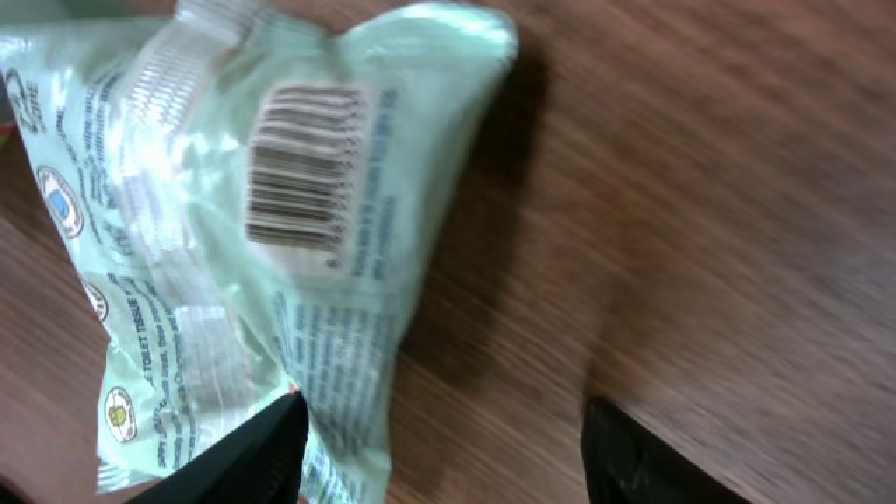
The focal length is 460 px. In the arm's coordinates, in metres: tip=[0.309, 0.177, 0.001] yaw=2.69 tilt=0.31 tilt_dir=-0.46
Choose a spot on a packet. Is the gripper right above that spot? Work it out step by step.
Packet: at (247, 142)
Spot straight below the gripper: (462, 373)
Error right in the picture ≈ -0.026 m
Error up in the picture ≈ 0.058 m
Picture right, in the arm's axes = (cos(yaw), sin(yaw)) = (cos(2.69), sin(2.69)) = (-0.900, 0.436)
Picture up, in the arm's axes = (-sin(yaw), cos(yaw)) = (-0.436, -0.900)
Move = error right · picture right + error up · picture up = -0.026 · (-0.900, 0.436) + 0.058 · (-0.436, -0.900) = (-0.002, -0.064) m
New position = tip + move = (0.309, 0.177) + (-0.002, -0.064) = (0.307, 0.113) m
Length of the move = √((-0.002)² + (-0.064)²) = 0.064 m
Lined up (within 0.02 m)? 0.064 ≥ 0.02, so no
